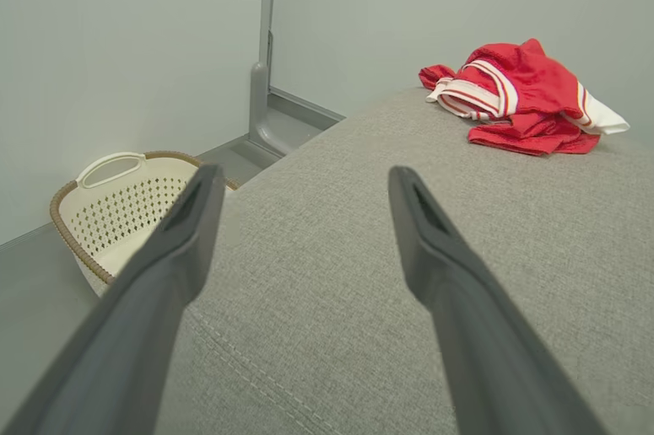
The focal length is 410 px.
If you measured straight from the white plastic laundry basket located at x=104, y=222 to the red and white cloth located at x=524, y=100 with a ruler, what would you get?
0.639 m
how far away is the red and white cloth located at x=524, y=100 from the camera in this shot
0.426 m
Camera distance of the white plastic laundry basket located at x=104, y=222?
0.691 m
